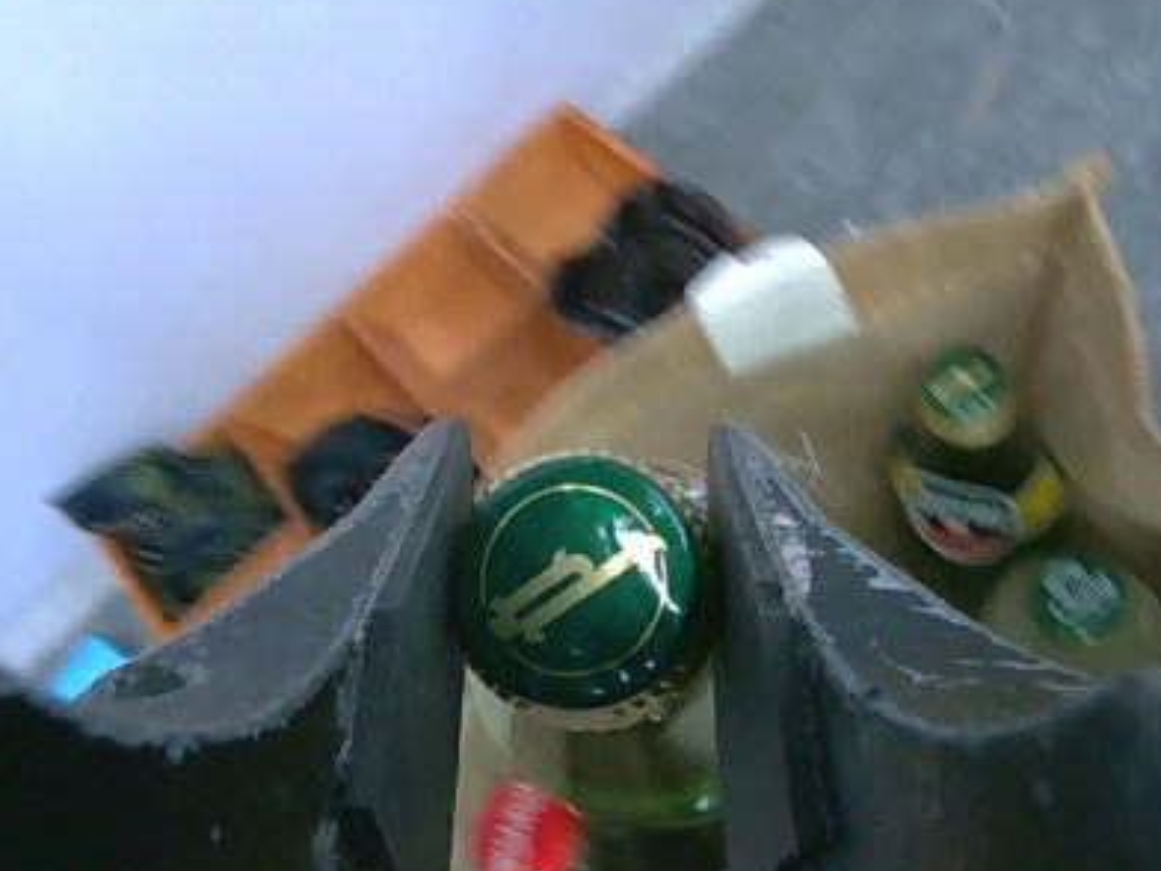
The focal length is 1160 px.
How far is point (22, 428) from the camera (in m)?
0.560
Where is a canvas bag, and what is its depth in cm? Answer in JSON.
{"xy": [1020, 277], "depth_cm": 31.8}
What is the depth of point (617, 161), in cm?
63.3
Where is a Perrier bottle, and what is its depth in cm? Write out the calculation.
Pixel: (975, 475)
Opposite edges: (898, 493), (1030, 425)
Apparent span = √((1030 − 898)² + (493 − 425)²) = 148 px
Physical span ≈ 5.1 cm
Distance = focal length × physical span ÷ apparent span = 1160 × 5.1 ÷ 148 = 40.0 cm
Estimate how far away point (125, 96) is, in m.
0.500
